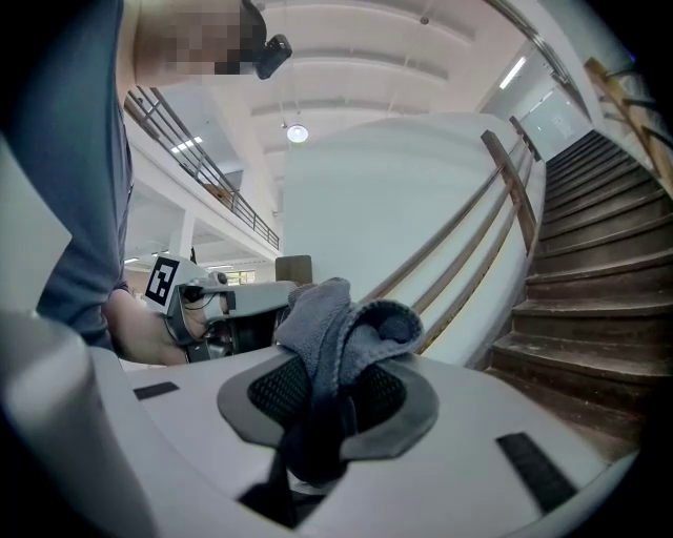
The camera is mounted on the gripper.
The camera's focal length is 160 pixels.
Along the viewing direction, how far away is the spot at column 392, row 216, in cm? Round it.

Approximately 84 cm

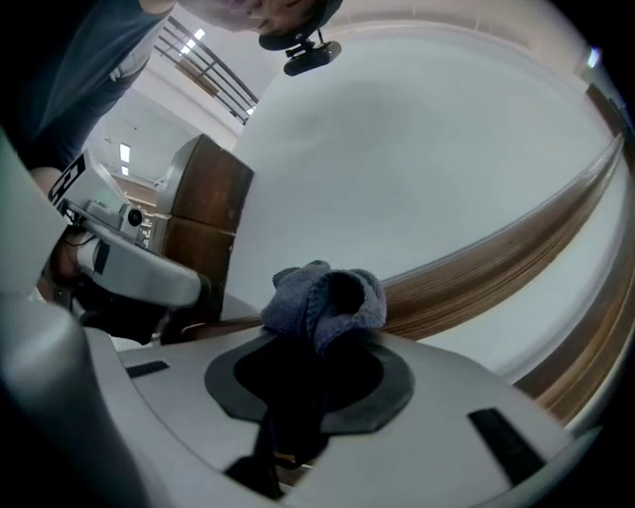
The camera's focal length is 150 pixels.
Along the viewing direction, how far away is the spot at column 396, row 240, in cm? Round it.

Approximately 18 cm

